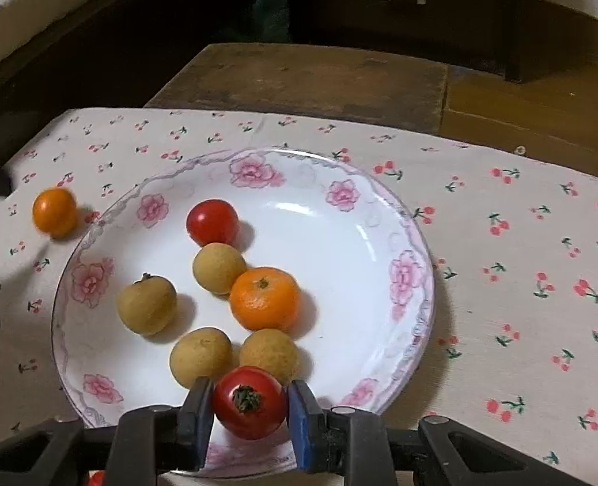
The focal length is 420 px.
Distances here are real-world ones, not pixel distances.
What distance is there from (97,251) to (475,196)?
0.232 m

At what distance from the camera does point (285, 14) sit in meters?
0.886

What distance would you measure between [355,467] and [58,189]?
0.901 feet

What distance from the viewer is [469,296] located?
0.216 metres

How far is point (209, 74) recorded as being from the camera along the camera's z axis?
425 mm

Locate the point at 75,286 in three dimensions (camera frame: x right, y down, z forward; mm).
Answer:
(-118, 21, 205)

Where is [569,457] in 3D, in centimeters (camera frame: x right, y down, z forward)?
(13.1, 9.4, 15.4)

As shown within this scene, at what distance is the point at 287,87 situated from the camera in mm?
387

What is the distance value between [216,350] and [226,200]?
109 mm

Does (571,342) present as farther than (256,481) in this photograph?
Yes

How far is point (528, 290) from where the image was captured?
0.214 metres

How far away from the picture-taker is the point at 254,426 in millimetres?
126

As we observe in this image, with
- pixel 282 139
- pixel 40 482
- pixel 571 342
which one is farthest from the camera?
pixel 282 139

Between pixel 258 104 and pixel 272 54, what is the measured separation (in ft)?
0.348

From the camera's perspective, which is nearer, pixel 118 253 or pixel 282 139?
pixel 118 253

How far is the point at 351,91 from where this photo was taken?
1.228 ft

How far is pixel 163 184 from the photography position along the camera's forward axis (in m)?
0.249

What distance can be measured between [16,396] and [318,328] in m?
0.174

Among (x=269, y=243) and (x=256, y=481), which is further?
(x=269, y=243)

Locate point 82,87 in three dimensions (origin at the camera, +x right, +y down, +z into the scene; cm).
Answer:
(-24.6, -19.0, 43.7)

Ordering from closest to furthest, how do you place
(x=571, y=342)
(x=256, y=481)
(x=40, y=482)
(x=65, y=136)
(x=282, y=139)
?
(x=40, y=482) < (x=256, y=481) < (x=571, y=342) < (x=282, y=139) < (x=65, y=136)

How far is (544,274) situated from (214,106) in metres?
0.303

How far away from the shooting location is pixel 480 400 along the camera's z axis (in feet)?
0.590
